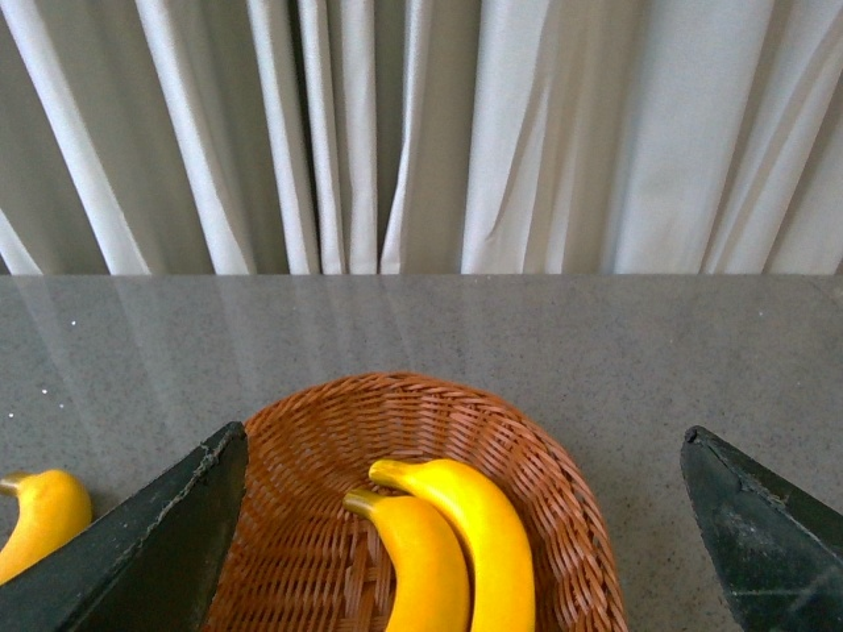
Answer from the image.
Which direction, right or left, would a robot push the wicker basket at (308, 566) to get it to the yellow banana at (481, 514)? right
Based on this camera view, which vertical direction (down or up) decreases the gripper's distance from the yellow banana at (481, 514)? down
